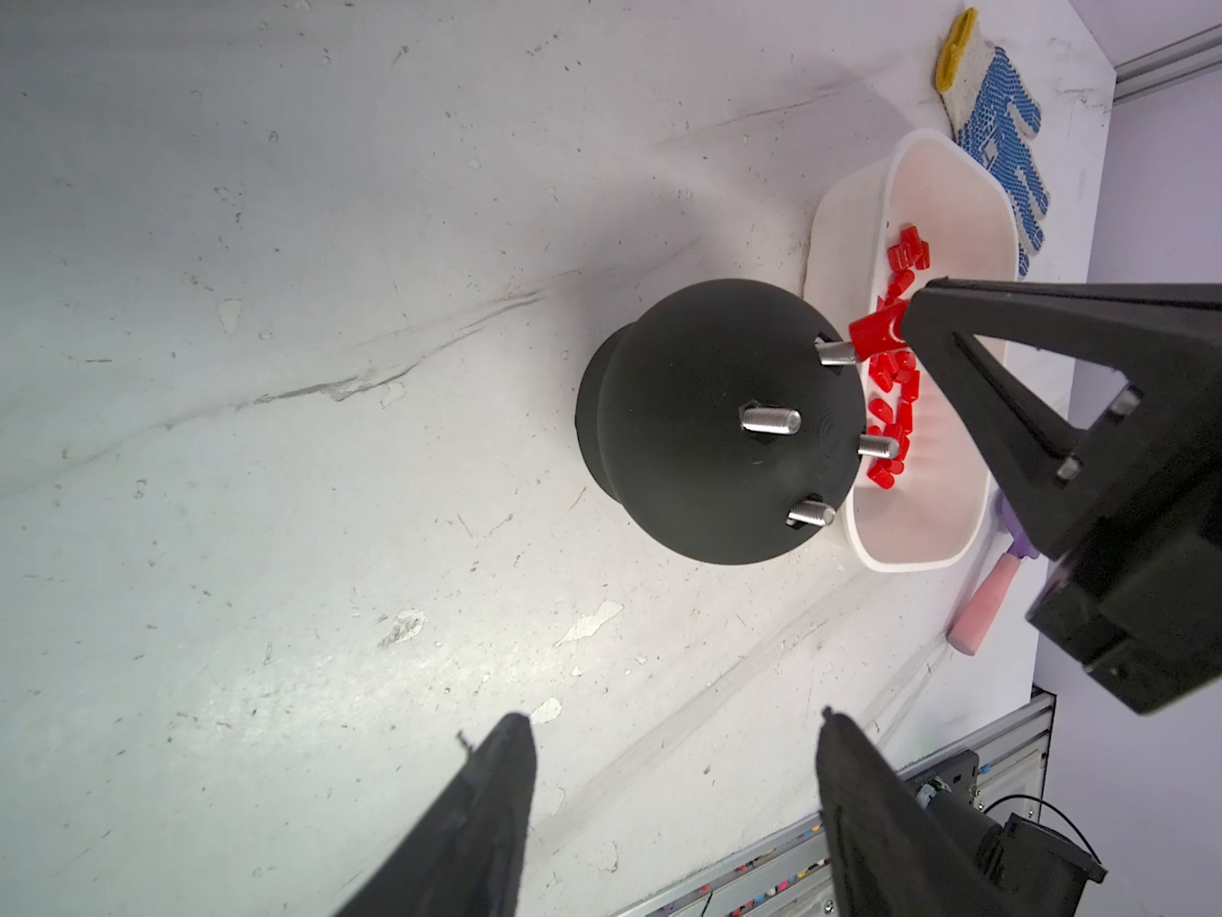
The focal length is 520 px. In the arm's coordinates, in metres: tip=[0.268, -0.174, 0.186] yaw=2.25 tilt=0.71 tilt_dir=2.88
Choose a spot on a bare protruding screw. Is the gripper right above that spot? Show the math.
Bare protruding screw: pixel (780, 422)
Spot straight below the gripper: (468, 546)
Error right in the picture ≈ 0.072 m
Error up in the picture ≈ 0.055 m
Picture right, in the arm's axes = (cos(yaw), sin(yaw)) = (cos(2.25), sin(2.25)) = (-0.628, 0.778)
Picture up, in the arm's axes = (-sin(yaw), cos(yaw)) = (-0.778, -0.628)
Move = error right × picture right + error up × picture up = 0.072 × (-0.628, 0.778) + 0.055 × (-0.778, -0.628) = (-0.088, 0.021) m
New position = tip + move = (0.268, -0.174) + (-0.088, 0.021) = (0.180, -0.153) m
Distance to move = √((-0.088)² + 0.021²) = 0.090 m
Lined up (within 0.02 m)? 0.090 ≥ 0.02, so no
